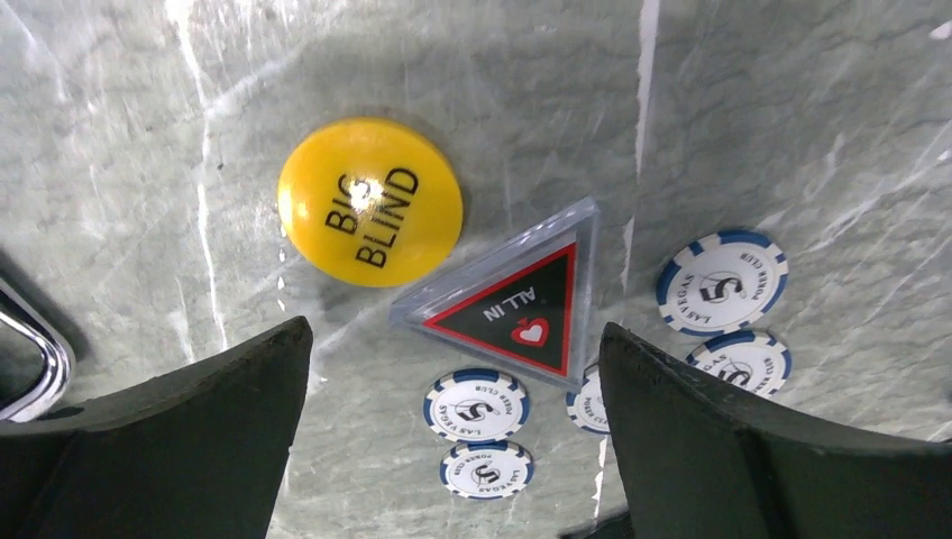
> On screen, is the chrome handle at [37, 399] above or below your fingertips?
The chrome handle at [37, 399] appears below the fingertips in the picture.
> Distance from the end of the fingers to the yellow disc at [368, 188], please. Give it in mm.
About 50 millimetres from the yellow disc at [368, 188].
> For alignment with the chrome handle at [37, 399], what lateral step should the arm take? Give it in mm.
Around 137 millimetres to the left.
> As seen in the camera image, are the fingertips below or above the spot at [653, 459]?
The fingertips appear above the spot at [653, 459] in the camera image.
